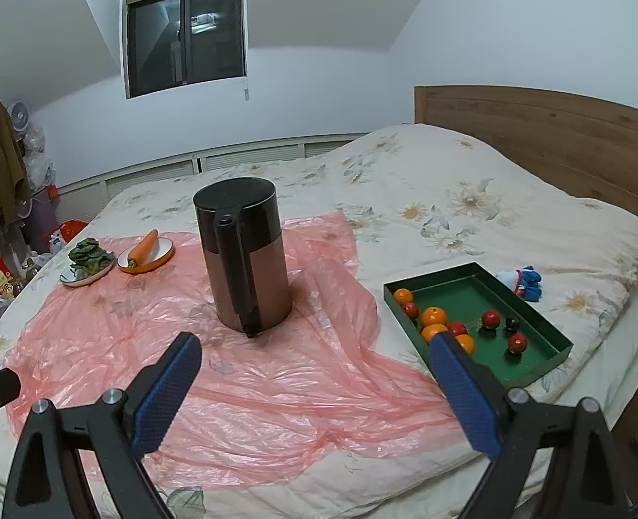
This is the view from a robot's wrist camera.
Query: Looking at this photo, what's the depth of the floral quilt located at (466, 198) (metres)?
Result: 0.813 metres.
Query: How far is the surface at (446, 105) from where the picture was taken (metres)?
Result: 1.485 metres.
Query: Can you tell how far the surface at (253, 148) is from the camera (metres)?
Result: 2.086 metres.
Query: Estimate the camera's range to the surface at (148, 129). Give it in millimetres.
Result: 1757 millimetres.
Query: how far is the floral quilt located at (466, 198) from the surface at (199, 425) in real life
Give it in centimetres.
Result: 88.2 centimetres.
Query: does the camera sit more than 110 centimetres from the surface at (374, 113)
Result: Yep.
